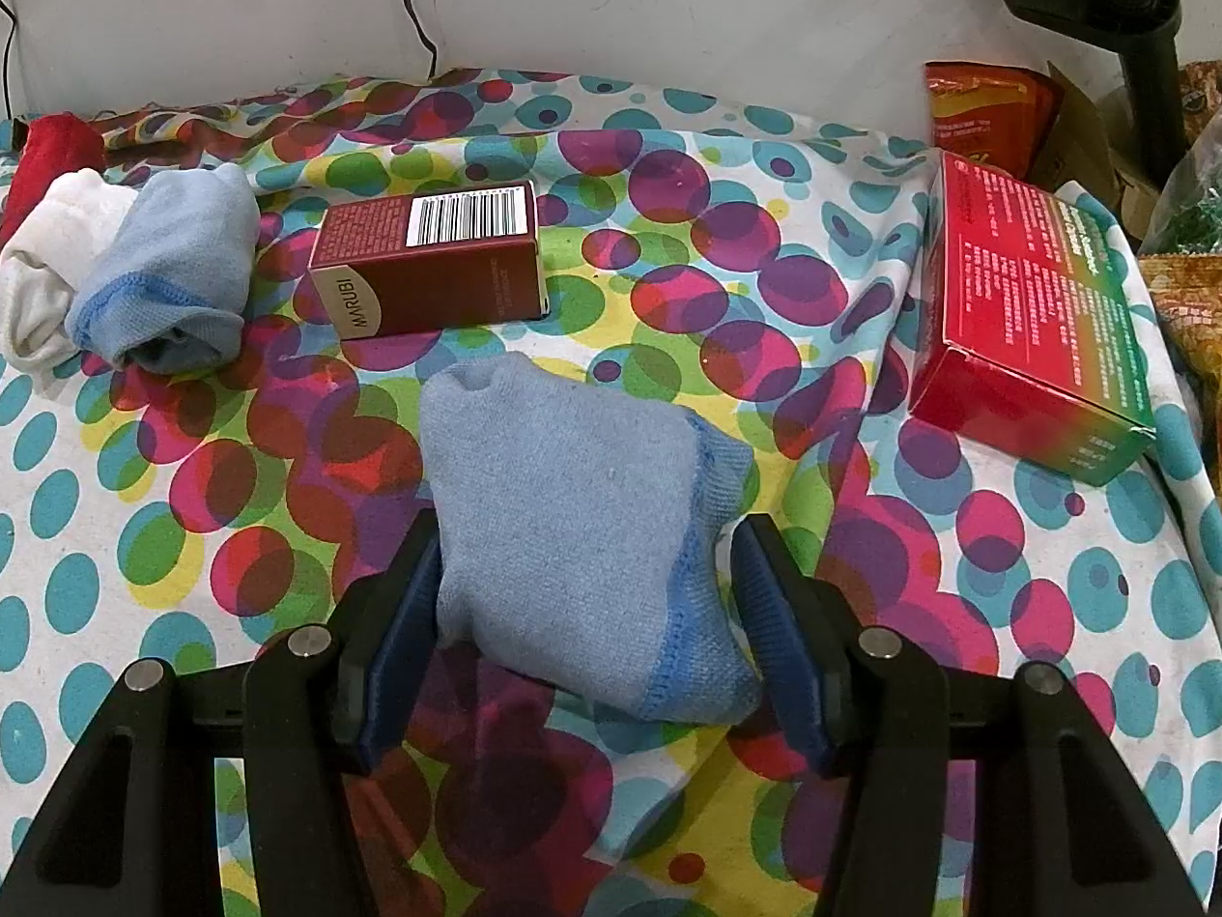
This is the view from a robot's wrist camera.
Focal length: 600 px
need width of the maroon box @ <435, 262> 1.5 inches.
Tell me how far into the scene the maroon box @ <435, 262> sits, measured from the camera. 5.7 inches.
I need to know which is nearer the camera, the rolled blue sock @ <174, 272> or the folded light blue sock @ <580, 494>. The folded light blue sock.
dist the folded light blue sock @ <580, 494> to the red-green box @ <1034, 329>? 5.0 inches.
